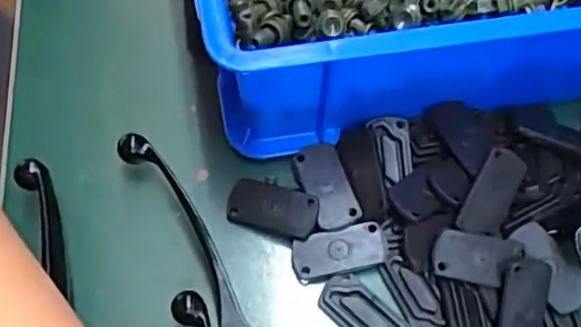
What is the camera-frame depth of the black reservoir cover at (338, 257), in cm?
32.8
